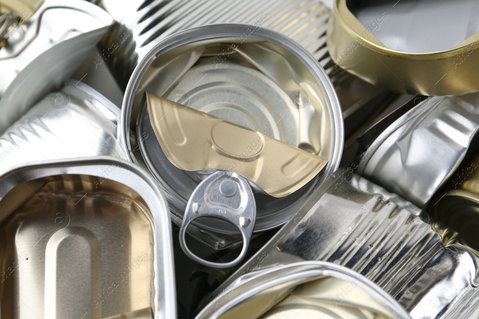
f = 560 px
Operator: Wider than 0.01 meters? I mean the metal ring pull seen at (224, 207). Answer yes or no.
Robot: yes
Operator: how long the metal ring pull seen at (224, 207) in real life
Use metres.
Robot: 0.032 meters
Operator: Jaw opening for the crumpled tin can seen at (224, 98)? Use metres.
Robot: 0.079 meters
